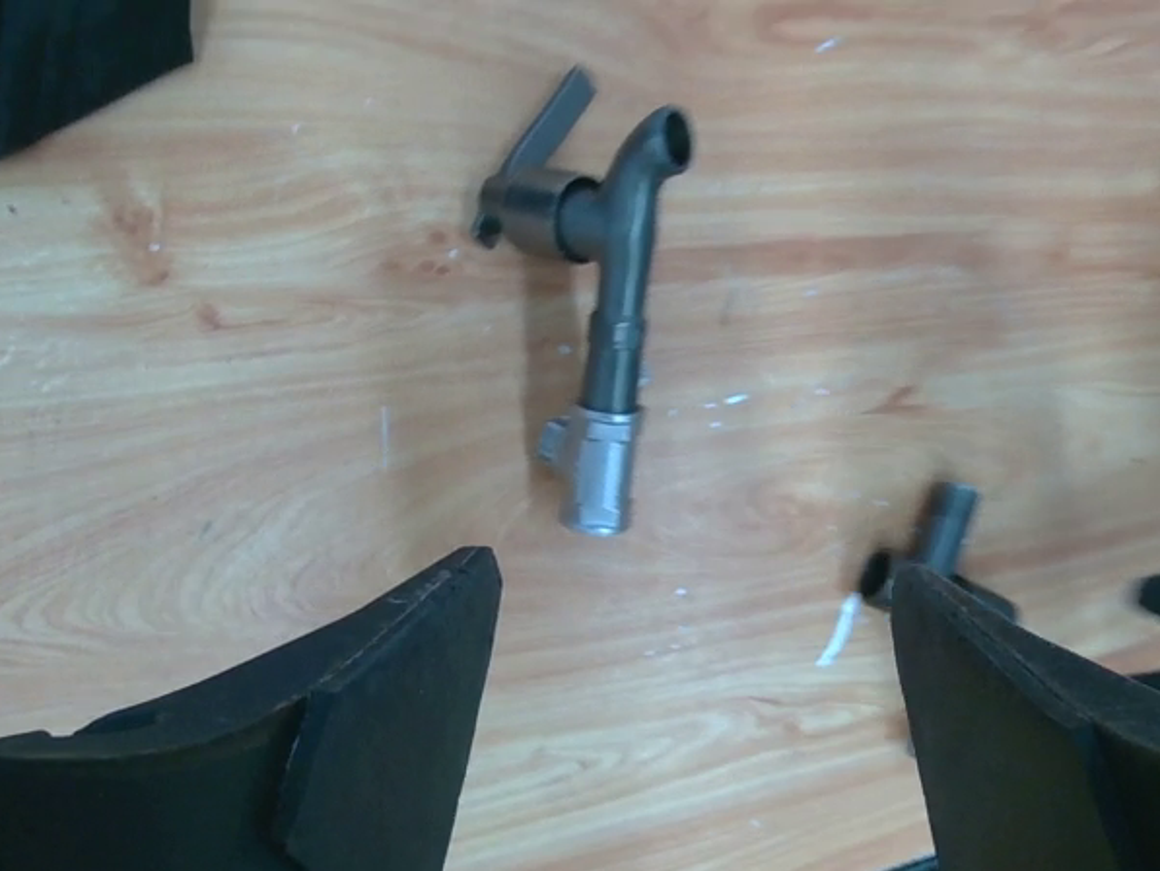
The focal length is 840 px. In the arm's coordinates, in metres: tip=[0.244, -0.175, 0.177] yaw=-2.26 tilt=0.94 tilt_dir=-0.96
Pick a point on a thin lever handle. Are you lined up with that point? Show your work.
Thin lever handle: pixel (564, 107)
Spot straight below the gripper: (543, 530)
Offset right in the picture ≈ 0.002 m
Offset up in the picture ≈ 0.155 m
Picture right, in the arm's axes = (cos(yaw), sin(yaw)) = (cos(-2.26), sin(-2.26)) = (-0.636, -0.772)
Picture up, in the arm's axes = (-sin(yaw), cos(yaw)) = (0.772, -0.636)
Move = offset right × picture right + offset up × picture up = 0.002 × (-0.636, -0.772) + 0.155 × (0.772, -0.636) = (0.118, -0.100) m
New position = tip + move = (0.244, -0.175) + (0.118, -0.100) = (0.362, -0.275) m
Length of the move = √(0.118² + (-0.100)²) = 0.155 m
Lined up (within 0.02 m)? 0.155 ≥ 0.02, so no
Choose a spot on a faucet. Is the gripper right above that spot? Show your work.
Faucet: pixel (576, 218)
Spot straight below the gripper: (543, 530)
Offset right in the picture ≈ 0.000 m
Offset up in the picture ≈ 0.100 m
Picture right, in the arm's axes = (cos(yaw), sin(yaw)) = (cos(-2.26), sin(-2.26)) = (-0.636, -0.772)
Picture up, in the arm's axes = (-sin(yaw), cos(yaw)) = (0.772, -0.636)
Move = offset right × picture right + offset up × picture up = 0.000 × (-0.636, -0.772) + 0.100 × (0.772, -0.636) = (0.077, -0.064) m
New position = tip + move = (0.244, -0.175) + (0.077, -0.064) = (0.321, -0.239) m
Length of the move = √(0.077² + (-0.064)²) = 0.100 m
Lined up (within 0.02 m)? 0.100 ≥ 0.02, so no
